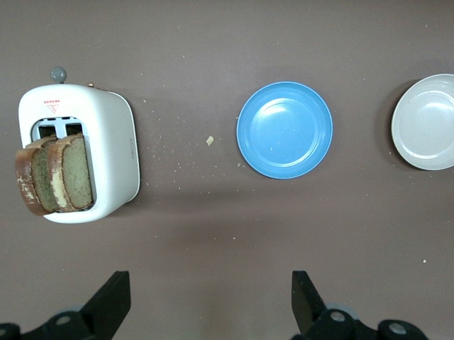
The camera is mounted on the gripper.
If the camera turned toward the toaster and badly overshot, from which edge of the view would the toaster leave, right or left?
right
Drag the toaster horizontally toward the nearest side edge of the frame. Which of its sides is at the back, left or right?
right
